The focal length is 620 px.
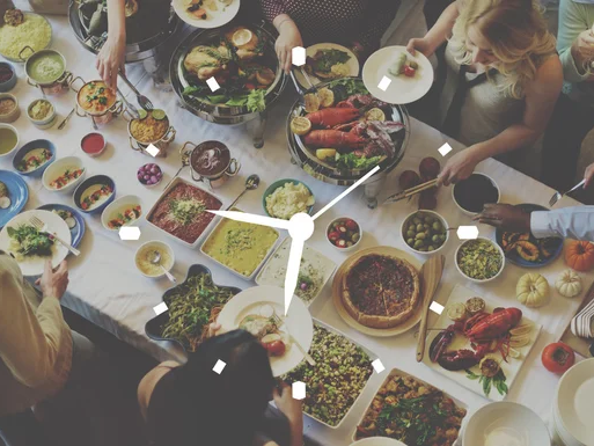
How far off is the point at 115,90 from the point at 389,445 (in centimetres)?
212

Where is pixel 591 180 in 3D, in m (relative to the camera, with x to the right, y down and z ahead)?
(1.32, -0.19, 2.78)

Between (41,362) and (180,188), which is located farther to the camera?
(180,188)

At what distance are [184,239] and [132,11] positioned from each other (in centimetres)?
124

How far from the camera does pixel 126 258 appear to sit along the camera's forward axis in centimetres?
287

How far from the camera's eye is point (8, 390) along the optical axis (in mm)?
2419

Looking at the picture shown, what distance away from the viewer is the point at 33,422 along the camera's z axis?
311cm

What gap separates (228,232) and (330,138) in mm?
634

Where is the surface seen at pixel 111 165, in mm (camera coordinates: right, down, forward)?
(-926, -289, 3094)

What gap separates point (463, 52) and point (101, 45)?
181cm

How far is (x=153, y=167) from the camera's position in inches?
119

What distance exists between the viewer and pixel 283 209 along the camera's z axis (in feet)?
9.41

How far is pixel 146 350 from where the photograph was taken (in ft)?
9.07

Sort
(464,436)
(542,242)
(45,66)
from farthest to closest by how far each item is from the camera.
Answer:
1. (45,66)
2. (542,242)
3. (464,436)

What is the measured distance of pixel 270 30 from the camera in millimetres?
3219

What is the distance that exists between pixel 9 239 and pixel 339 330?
1.55 metres

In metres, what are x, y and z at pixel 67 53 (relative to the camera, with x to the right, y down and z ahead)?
(-1.27, -0.94, 3.43)

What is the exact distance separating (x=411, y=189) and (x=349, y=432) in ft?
3.67

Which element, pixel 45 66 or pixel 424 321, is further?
pixel 45 66

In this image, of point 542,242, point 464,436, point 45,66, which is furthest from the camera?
point 45,66

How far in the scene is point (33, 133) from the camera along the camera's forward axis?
10.5 ft

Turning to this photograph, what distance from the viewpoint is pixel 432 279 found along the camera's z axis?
2.67 metres

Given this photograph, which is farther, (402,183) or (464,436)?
(402,183)
